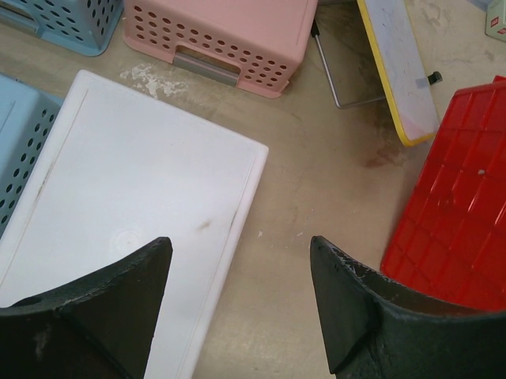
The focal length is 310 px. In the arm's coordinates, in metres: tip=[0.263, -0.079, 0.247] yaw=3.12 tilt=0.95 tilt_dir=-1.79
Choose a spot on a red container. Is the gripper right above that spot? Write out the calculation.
Red container: pixel (447, 249)
Spot straight below the gripper: (204, 231)
Error right in the image ~ 0.236 m
Error up in the image ~ -0.018 m
Image right, in the arm's axes = (cos(yaw), sin(yaw)) = (cos(3.12), sin(3.12)) = (-1.000, 0.022)
Image up, in the arm's axes = (-sin(yaw), cos(yaw)) = (-0.022, -1.000)
Move = error right * image right + error up * image up = 0.236 * (-1.000, 0.022) + (-0.018) * (-0.022, -1.000) = (-0.236, 0.023) m
Goal = tip + move = (0.263, -0.079) + (-0.236, 0.023) = (0.027, -0.056) m
Length of the move = sqrt((-0.236)**2 + 0.023**2) = 0.237 m
Lined up (within 0.02 m)? 0.237 >= 0.02, so no
